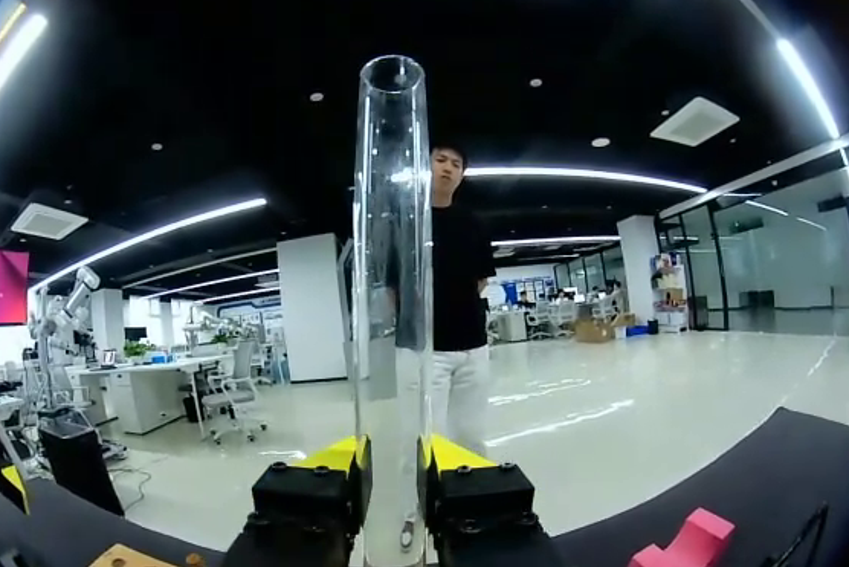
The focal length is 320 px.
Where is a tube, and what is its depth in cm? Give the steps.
Position in the image: (390, 277)
Edges: (353, 348), (431, 348)
Apparent size = 431 - 353 = 78 px
Physical size ≈ 2.1 cm
Distance from the camera = focal length * physical size / apparent size = 320 * 2.1 / 78 = 8.6 cm
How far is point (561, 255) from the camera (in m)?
5.59
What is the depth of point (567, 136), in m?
3.02
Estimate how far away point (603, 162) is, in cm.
339.6
